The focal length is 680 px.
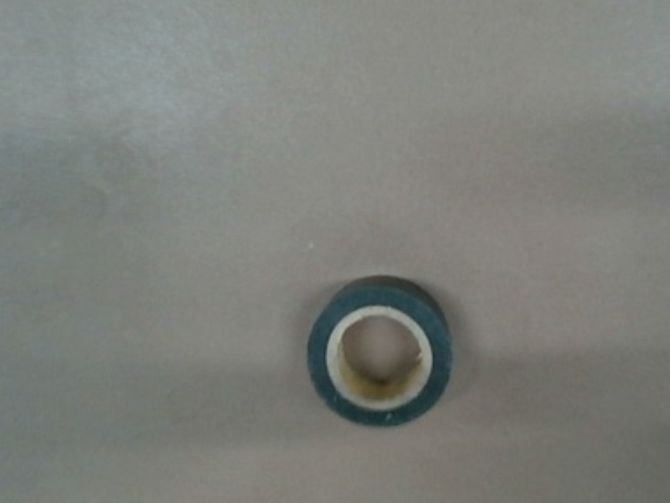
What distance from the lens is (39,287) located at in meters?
0.273

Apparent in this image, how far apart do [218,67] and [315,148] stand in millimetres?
43

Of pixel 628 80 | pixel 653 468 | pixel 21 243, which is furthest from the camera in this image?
pixel 21 243

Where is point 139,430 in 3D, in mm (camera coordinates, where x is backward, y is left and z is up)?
(-279, 78, -72)

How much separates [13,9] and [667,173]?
234 mm

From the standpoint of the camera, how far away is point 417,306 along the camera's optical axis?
23.9cm

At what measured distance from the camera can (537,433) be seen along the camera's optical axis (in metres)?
0.254

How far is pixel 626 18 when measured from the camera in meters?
0.223

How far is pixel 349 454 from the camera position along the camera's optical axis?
268 millimetres

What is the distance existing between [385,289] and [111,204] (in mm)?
106

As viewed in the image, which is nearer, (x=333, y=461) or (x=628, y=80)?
(x=628, y=80)

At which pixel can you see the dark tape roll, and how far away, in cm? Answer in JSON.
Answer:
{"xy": [385, 350], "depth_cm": 25.7}

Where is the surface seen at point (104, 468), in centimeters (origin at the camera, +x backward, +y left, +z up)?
(-28.4, 9.3, -8.9)

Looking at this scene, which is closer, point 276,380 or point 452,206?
point 452,206

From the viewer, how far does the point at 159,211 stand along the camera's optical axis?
260mm

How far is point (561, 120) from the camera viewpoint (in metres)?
0.232

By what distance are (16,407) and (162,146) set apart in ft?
0.404

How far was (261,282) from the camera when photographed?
0.852ft
